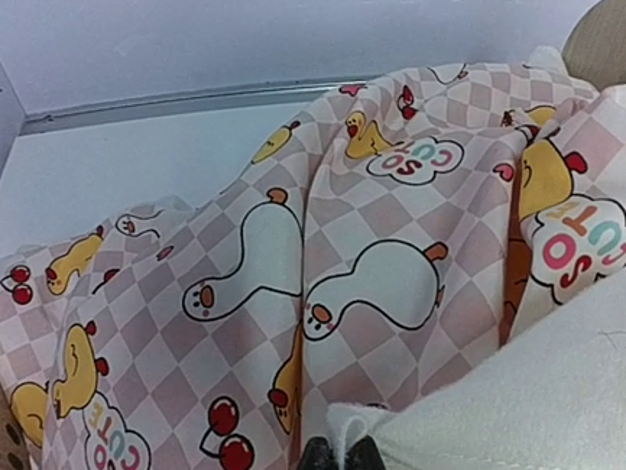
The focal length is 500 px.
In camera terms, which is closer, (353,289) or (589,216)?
(589,216)

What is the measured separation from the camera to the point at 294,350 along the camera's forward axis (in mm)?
172

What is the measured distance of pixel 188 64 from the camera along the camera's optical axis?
531mm

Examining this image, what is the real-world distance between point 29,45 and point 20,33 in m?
0.018

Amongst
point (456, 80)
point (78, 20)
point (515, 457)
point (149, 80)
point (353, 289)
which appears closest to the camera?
point (515, 457)

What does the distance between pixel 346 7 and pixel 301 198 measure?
1.220ft

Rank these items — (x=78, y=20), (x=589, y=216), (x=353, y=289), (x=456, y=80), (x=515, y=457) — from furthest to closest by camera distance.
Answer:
(x=78, y=20), (x=456, y=80), (x=353, y=289), (x=589, y=216), (x=515, y=457)

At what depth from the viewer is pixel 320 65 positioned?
1.805 feet

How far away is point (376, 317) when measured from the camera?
0.161 metres

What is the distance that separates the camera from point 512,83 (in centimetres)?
31.4

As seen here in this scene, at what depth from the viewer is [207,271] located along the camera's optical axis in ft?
0.632

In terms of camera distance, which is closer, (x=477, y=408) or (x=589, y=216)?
(x=477, y=408)

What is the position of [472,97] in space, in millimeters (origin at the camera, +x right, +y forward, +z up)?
(107, 314, 92)

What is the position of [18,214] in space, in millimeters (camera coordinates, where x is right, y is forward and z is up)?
(-303, 448, 17)

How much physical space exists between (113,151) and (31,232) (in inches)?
4.78

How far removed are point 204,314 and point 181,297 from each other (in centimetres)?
1.4

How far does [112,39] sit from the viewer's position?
1.616ft

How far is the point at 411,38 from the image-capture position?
1.725 feet

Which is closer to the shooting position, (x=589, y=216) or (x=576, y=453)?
(x=576, y=453)

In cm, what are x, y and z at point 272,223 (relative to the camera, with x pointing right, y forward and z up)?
(-1.6, 19.5, 0.5)

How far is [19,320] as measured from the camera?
0.238m

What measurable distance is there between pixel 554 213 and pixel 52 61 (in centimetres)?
56.1

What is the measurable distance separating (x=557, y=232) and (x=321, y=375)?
89 millimetres
